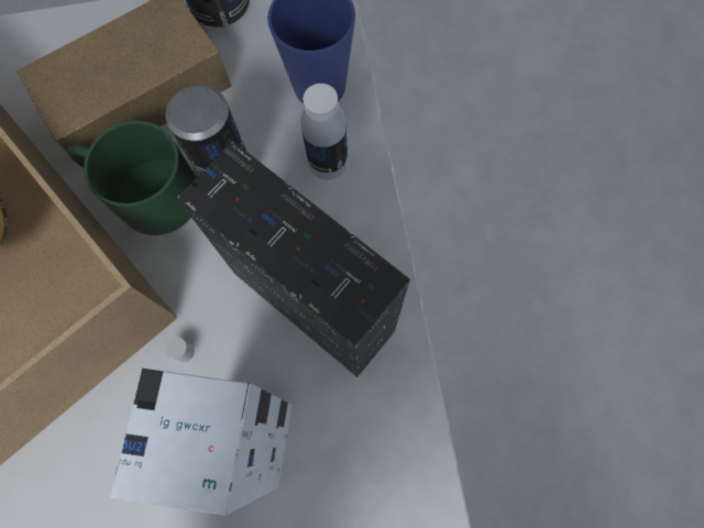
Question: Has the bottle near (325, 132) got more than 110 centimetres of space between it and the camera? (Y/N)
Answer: N

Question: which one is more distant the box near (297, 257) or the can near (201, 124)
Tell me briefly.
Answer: the can

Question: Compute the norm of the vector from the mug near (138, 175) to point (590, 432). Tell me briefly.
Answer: Roughly 124.3 centimetres in a straight line.

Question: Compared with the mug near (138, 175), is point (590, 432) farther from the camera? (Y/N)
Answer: Y

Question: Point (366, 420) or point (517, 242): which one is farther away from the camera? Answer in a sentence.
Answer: That would be point (517, 242).

